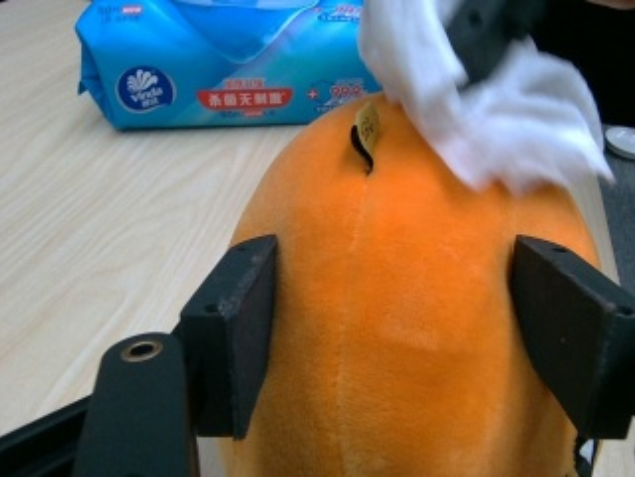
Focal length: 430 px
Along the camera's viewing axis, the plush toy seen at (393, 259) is 8 cm out.
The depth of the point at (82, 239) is 24 cm.
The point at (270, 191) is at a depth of 11 cm.
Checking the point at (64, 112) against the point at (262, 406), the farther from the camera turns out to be the point at (64, 112).
